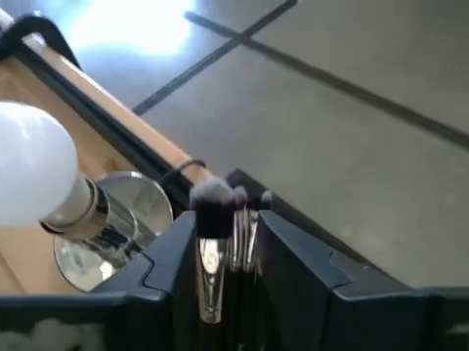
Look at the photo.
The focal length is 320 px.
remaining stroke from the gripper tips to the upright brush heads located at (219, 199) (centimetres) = 1.7
